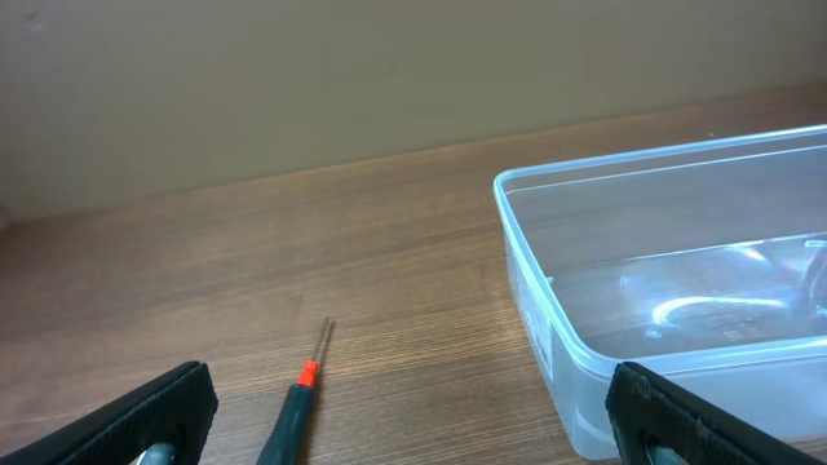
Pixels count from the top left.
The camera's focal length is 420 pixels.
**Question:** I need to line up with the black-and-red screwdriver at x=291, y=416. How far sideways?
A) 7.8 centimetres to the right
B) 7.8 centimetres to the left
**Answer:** B) 7.8 centimetres to the left

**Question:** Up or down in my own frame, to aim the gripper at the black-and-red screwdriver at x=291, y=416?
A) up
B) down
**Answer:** B) down

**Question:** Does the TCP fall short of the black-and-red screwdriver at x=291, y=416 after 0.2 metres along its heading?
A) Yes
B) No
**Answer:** B) No

